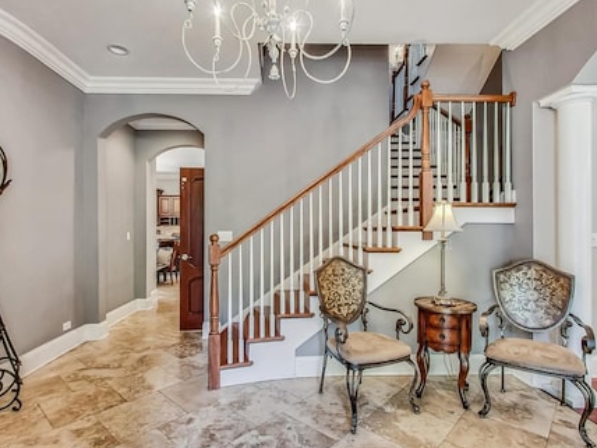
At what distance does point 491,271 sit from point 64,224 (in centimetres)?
429

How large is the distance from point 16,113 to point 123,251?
238 centimetres

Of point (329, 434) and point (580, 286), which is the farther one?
point (580, 286)

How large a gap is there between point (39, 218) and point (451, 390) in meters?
4.09

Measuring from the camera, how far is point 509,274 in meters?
2.82

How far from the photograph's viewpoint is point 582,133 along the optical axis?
2.67 meters

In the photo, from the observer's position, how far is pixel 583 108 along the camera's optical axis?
8.81 feet

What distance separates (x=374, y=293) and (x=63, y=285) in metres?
3.24

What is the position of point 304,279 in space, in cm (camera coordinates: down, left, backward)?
(56, -5, -332)

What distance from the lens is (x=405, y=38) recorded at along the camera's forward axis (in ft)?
10.6

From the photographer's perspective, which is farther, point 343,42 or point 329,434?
point 329,434

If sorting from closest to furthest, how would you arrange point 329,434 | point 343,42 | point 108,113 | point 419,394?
point 343,42 < point 329,434 < point 419,394 < point 108,113

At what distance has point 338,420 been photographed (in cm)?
235

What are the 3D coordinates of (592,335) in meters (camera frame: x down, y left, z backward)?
(0.75, -1.95, -2.32)

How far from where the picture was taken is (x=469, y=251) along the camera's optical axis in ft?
10.2

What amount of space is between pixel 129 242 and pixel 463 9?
4.97 m

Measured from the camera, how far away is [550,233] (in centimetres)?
290

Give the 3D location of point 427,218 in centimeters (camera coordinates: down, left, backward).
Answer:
(-5, -111, -297)

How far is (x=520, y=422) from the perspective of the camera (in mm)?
2380

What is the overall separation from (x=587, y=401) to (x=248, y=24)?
145 inches

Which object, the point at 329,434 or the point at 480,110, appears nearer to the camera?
the point at 329,434

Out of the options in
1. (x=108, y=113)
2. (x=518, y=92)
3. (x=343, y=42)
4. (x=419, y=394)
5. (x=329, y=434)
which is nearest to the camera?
(x=343, y=42)

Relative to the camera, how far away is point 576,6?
257 cm
